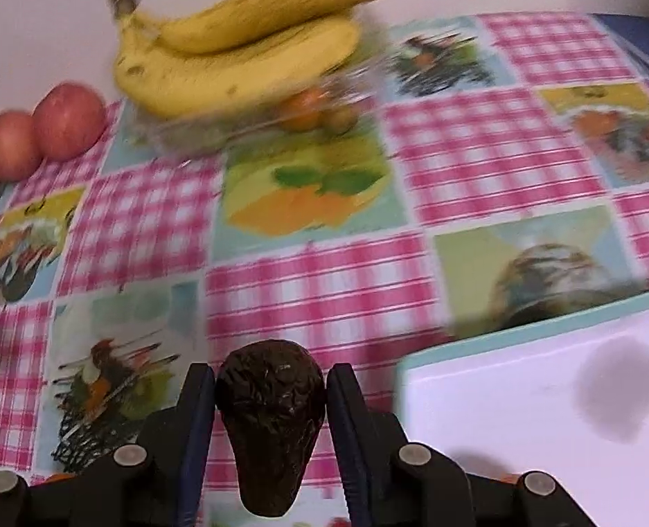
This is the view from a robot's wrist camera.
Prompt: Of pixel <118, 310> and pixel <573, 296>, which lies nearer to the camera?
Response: Pixel <573, 296>

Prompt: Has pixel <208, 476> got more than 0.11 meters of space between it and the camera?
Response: Yep

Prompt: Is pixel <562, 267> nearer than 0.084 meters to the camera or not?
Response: Nope

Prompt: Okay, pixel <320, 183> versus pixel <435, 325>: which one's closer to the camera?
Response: Pixel <435, 325>

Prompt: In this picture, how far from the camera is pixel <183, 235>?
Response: 0.253 meters

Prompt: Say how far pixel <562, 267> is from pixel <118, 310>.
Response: 0.252 meters

